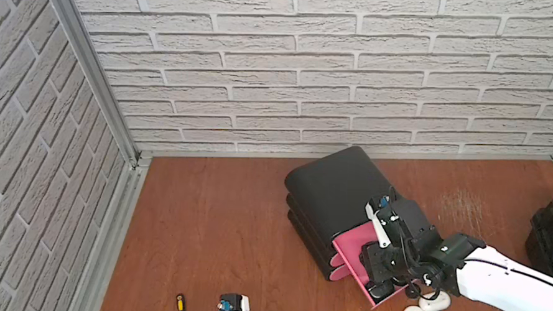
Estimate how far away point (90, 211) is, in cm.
107.4
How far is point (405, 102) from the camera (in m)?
1.135
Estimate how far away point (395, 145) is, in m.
1.243
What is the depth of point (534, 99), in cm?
113.2
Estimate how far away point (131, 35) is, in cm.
99.6
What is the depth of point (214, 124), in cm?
119.6
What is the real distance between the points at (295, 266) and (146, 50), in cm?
59.8
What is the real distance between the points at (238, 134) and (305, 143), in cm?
18.2
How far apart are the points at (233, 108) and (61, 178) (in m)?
0.424
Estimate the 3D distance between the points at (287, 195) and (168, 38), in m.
0.440
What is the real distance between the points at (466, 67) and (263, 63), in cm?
47.8
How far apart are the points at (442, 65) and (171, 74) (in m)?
0.641
